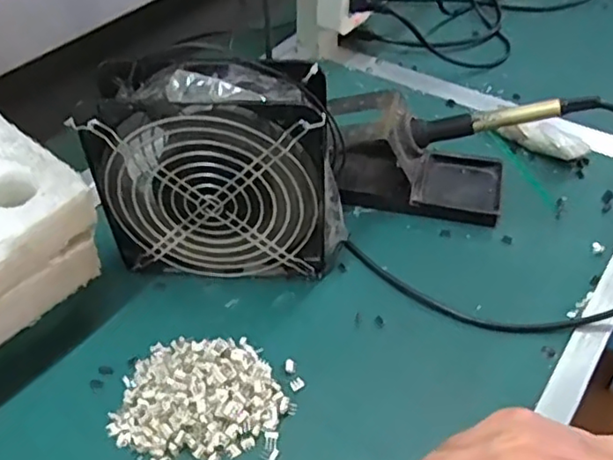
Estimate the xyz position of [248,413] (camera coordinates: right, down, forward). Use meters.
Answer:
(-0.034, 0.109, 0.363)

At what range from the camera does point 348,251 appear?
18.35 inches

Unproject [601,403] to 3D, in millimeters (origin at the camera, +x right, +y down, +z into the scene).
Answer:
(588, 345, 1216)

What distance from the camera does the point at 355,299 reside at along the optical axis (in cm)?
43.6

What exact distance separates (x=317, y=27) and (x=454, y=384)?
41.8 centimetres

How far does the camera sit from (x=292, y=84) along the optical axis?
1.268ft

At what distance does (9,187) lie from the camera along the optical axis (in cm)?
35.1

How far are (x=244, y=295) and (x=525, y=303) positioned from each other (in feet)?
0.652

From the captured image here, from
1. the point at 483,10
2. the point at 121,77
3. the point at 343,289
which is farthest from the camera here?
the point at 483,10

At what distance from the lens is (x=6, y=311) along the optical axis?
1.154 ft

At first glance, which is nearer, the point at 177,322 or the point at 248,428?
the point at 248,428

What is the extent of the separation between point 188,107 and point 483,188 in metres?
0.264

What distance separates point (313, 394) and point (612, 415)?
106.6 cm

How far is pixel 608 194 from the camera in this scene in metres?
0.505

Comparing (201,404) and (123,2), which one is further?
(123,2)

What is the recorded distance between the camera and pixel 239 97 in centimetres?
35.4

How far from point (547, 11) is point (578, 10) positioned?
0.127 feet

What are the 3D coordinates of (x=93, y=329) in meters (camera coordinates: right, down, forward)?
(-0.148, 0.069, 0.425)

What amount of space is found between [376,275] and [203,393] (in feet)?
0.512

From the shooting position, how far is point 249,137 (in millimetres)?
365

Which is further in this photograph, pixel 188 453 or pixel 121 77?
pixel 121 77

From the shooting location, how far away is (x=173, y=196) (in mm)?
396

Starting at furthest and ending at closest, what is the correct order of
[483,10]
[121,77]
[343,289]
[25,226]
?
[483,10] > [343,289] > [121,77] > [25,226]
